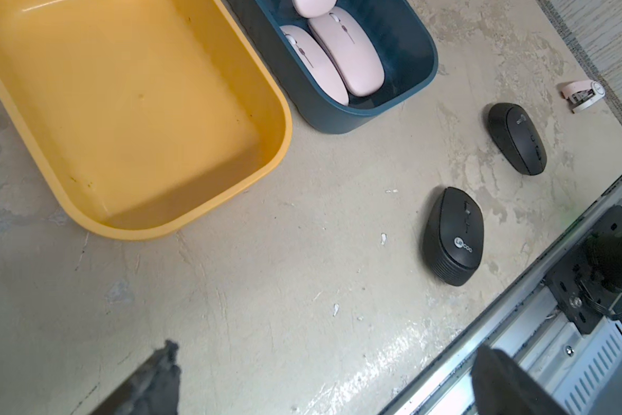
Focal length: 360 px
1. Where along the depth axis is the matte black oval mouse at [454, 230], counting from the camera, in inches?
14 in.
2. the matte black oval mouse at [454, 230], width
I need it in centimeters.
6 cm.
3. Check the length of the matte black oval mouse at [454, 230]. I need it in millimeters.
89 mm.
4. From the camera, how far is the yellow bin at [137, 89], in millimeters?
304 mm.
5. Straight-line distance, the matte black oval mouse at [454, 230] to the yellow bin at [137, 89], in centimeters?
31 cm.
